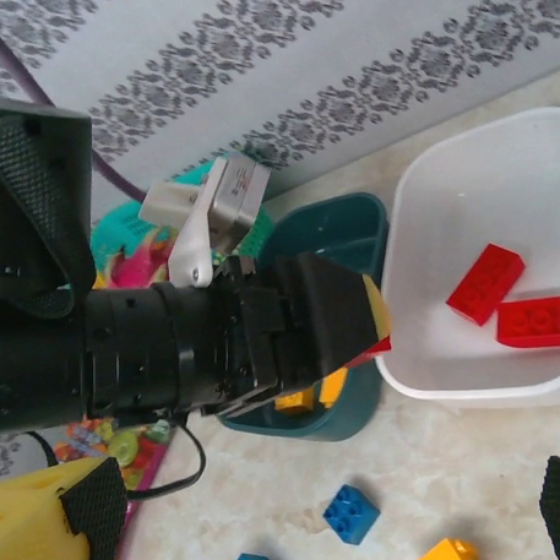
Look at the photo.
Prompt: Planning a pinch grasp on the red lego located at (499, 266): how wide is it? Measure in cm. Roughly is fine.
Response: 3 cm or so.

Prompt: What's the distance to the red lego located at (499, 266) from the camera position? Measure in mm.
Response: The depth is 391 mm.

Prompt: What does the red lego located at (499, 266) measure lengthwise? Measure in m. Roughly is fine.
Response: Looks like 0.06 m.

